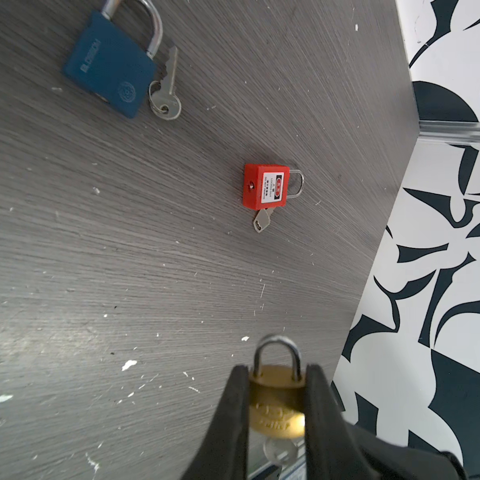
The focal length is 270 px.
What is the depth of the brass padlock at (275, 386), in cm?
8.2
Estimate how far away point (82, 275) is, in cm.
17.4
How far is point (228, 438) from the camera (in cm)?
6.2
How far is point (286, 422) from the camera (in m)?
0.07
